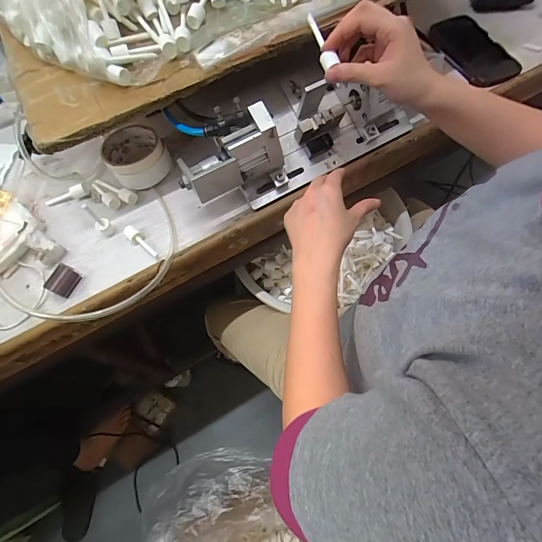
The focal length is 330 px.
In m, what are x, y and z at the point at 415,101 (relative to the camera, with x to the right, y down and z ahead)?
(0.159, -0.186, 0.368)

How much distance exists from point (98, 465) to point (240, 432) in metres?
0.415

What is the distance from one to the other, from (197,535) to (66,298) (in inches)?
16.94

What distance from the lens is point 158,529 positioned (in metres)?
0.543

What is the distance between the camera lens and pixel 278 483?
22.7 cm

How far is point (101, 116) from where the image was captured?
1.281 ft

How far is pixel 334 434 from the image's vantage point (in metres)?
0.200

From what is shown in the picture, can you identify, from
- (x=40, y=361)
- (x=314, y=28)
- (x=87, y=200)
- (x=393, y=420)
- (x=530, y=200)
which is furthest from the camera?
(x=87, y=200)

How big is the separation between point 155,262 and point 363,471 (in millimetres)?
377

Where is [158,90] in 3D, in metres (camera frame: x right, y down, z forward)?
(-0.136, -0.218, 0.405)

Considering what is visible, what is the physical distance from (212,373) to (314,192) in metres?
0.870

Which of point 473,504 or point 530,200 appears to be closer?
point 473,504

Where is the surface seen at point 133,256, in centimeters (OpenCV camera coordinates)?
(-19.4, -2.0, 46.3)

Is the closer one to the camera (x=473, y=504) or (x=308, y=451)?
(x=473, y=504)

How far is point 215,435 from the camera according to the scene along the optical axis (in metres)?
1.013

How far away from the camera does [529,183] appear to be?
0.775ft

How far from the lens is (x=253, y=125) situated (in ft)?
1.386

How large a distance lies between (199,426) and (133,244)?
817mm

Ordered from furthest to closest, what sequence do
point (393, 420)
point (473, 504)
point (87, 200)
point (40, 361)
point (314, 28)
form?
1. point (87, 200)
2. point (40, 361)
3. point (314, 28)
4. point (393, 420)
5. point (473, 504)

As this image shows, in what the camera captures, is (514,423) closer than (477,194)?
Yes

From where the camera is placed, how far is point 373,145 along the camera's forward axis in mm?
501

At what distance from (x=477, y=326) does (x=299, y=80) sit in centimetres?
48.1

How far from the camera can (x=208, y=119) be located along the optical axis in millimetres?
449
